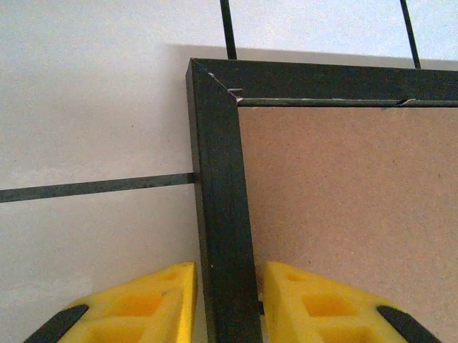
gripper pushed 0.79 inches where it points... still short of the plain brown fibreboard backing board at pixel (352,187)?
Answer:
yes
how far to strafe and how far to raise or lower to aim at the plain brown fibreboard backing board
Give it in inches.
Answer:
right 1.9, up 0.6
